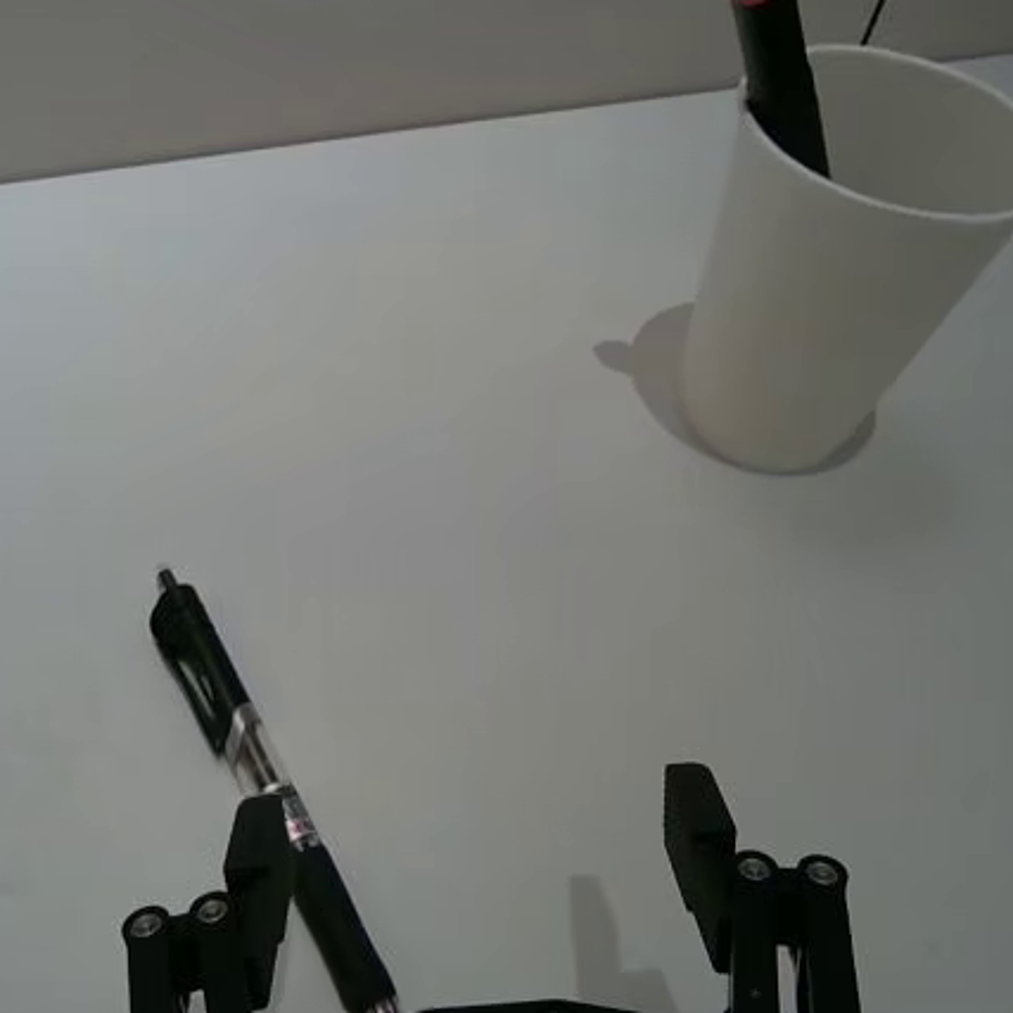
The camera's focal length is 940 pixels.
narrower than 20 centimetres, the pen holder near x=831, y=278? Yep
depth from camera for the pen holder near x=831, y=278 Approximately 251 millimetres
